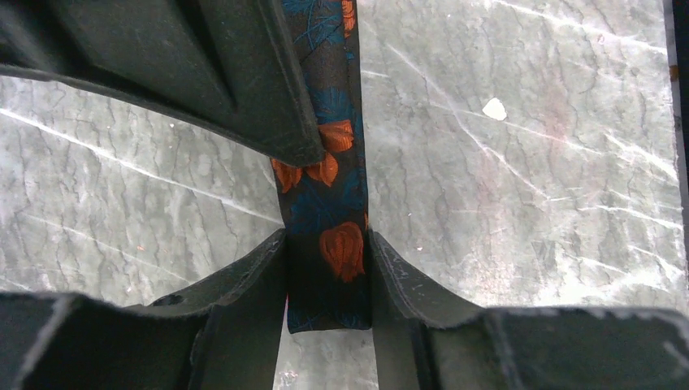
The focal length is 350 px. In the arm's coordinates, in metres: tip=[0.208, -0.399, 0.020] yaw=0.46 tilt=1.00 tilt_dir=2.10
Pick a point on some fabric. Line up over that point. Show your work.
Fabric: pixel (322, 188)
Going straight down, the gripper lands at: (329, 238)
Offset right in the picture ~ -0.001 m
Offset up in the picture ~ 0.020 m
Picture right, in the arm's axes = (cos(yaw), sin(yaw)) = (cos(0.46), sin(0.46)) = (0.896, 0.444)
Picture up, in the arm's axes = (-sin(yaw), cos(yaw)) = (-0.444, 0.896)
Move = offset right * picture right + offset up * picture up = -0.001 * (0.896, 0.444) + 0.020 * (-0.444, 0.896) = (-0.010, 0.017) m
New position = tip + move = (0.208, -0.399) + (-0.010, 0.017) = (0.198, -0.382) m
Length of the move = sqrt((-0.010)**2 + 0.017**2) = 0.01972 m
Already lined up (within 0.02 m)? 0.01972 < 0.02, so yes
